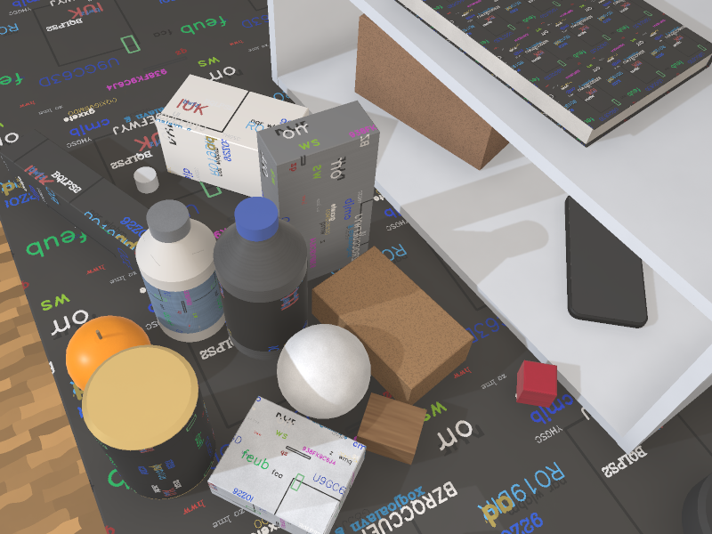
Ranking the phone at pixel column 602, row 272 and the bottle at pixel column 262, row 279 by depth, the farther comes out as the phone.
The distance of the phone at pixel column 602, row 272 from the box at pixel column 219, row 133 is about thirty-seven centimetres.
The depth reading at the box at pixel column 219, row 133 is sixty-five centimetres.
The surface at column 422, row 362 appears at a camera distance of fifty-six centimetres.
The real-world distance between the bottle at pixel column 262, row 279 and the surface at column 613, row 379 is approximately thirty-one centimetres.
